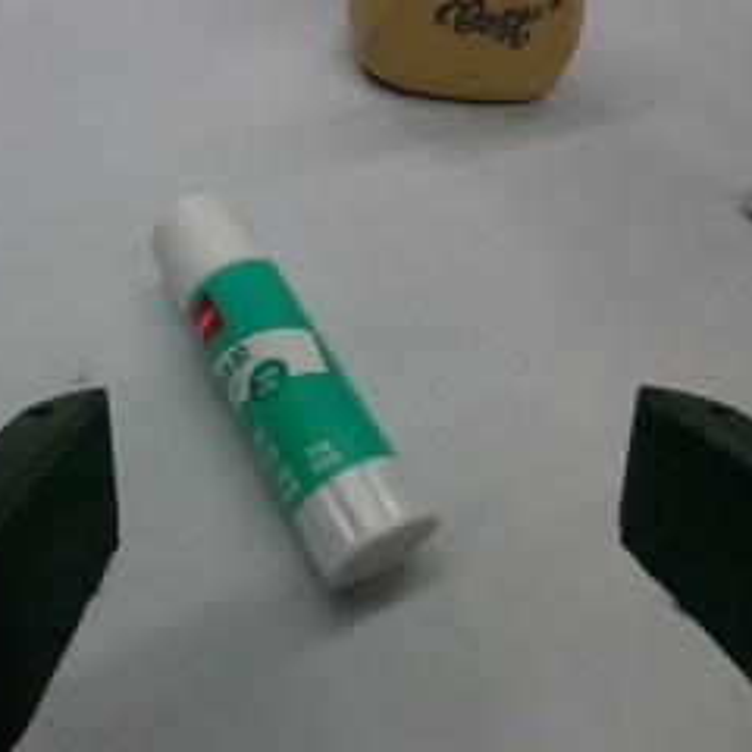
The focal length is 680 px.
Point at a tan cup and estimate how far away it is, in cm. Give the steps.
Location: (480, 51)
Opposite edges: (355, 51), (571, 51)
Size in the image = 571 - 355 = 216 px
Physical size: about 7.6 cm
Depth = focal length * physical size / size in the image = 680 * 7.6 / 216 = 23.9 cm
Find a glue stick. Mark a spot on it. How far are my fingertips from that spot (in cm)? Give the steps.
Where the fingertips would meet: pixel (377, 415), depth: about 11.2 cm
Glue stick: pixel (346, 493), depth: about 12.6 cm
Forward = object depth - fingertip depth = 12.6 - 11.2 = 1.4 cm
Right of the fingertips: about -0.4 cm
Down from the fingertips: about 1.5 cm
Straight-line distance = sqrt(forward^2 + right^2 + down^2) = sqrt(1.4^2 + (-0.4)^2 + 1.5^2) = 2.1 cm
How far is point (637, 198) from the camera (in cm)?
22.6
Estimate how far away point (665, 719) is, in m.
0.128
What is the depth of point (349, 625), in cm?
13.3
